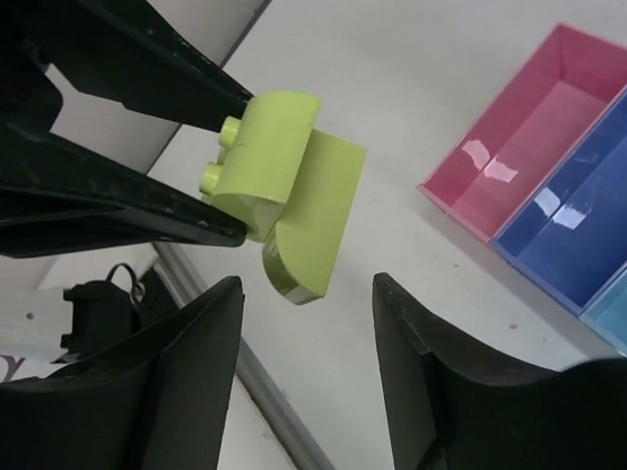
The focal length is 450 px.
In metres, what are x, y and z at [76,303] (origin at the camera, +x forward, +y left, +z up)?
(0.448, 0.237, -0.068)

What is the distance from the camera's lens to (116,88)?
151 mm

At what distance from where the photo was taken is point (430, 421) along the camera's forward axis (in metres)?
0.07

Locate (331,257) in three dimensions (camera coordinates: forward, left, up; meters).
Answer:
(0.128, -0.005, -0.006)

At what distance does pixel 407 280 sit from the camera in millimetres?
421

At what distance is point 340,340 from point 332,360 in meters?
0.02

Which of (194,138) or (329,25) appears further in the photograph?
(194,138)

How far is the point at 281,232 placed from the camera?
0.12 metres

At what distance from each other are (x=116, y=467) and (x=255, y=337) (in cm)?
44.5

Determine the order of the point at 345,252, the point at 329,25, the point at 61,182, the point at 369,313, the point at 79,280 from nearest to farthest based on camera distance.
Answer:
1. the point at 61,182
2. the point at 369,313
3. the point at 345,252
4. the point at 329,25
5. the point at 79,280

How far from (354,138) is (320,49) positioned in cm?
14.8

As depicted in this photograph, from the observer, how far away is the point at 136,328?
499 millimetres

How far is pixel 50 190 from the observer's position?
0.348 ft

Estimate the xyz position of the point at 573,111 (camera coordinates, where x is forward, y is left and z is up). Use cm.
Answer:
(37.4, -22.4, 10.6)

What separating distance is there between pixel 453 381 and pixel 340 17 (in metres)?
0.58

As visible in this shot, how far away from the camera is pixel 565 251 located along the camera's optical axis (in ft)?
1.15

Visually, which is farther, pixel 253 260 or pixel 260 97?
pixel 253 260

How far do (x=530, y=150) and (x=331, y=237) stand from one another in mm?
326

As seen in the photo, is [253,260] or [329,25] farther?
[329,25]

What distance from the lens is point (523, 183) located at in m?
0.38

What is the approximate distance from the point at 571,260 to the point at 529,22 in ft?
0.78

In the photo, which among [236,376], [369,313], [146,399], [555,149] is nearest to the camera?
[146,399]

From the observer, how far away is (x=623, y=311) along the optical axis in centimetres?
32.0
